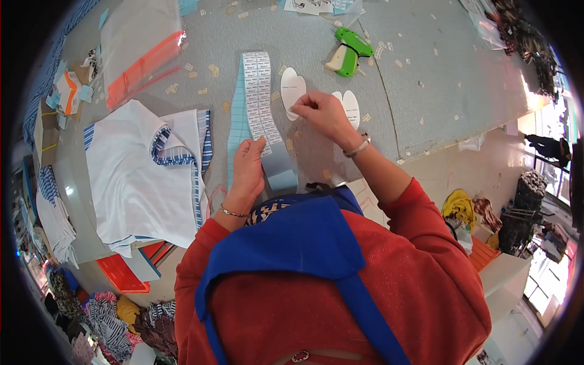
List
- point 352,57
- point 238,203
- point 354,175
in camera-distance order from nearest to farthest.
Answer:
point 238,203
point 352,57
point 354,175

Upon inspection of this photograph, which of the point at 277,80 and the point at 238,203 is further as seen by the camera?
the point at 277,80

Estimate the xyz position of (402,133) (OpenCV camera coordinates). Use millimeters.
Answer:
(270, -136, 424)

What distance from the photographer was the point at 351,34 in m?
0.313

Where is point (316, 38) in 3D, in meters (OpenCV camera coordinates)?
(0.042, -0.341, 0.336)

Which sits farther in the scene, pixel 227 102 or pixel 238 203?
pixel 227 102

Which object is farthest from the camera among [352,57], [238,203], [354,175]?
[354,175]

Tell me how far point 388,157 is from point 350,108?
0.526 feet

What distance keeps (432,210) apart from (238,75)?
1.555ft

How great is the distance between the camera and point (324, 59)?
0.353 metres

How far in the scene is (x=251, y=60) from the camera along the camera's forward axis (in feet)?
0.997

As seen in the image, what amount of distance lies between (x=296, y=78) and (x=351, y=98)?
13.2 cm

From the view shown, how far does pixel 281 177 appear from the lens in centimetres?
38.6

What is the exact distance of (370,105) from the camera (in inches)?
15.57

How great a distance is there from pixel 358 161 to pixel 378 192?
7.5cm

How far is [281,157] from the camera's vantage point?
0.373 m

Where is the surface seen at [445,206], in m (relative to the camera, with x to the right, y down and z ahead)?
(1.423, 0.194, 1.392)

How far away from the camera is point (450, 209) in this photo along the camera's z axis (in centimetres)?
141.3

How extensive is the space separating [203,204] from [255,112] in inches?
10.22

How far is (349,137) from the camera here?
294mm

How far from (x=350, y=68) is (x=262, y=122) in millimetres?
232

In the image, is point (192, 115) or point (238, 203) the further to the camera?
point (192, 115)

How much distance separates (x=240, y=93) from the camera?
36.3 cm
